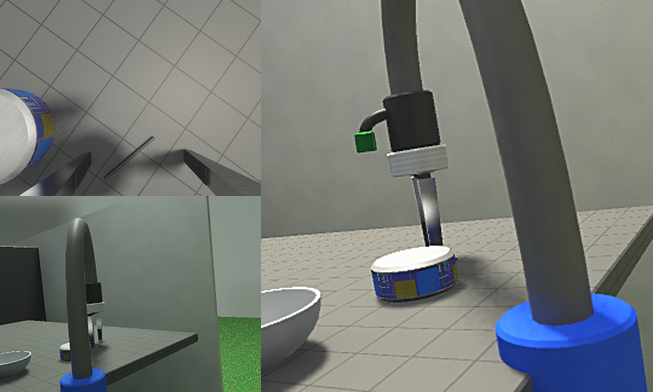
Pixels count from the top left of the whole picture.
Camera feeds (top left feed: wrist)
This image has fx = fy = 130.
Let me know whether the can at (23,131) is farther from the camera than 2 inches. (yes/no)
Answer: yes
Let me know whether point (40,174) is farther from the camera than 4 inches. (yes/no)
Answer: yes
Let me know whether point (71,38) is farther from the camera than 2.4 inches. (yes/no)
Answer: yes
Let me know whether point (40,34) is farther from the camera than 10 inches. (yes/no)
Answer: no
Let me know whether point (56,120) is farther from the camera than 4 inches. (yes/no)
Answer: yes
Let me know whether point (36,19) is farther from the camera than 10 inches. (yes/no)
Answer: no
